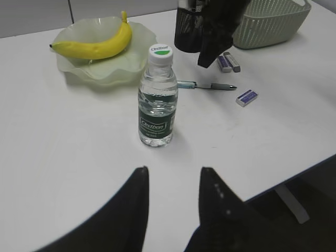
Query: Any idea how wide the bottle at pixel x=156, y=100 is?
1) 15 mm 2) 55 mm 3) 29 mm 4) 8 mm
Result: 2)
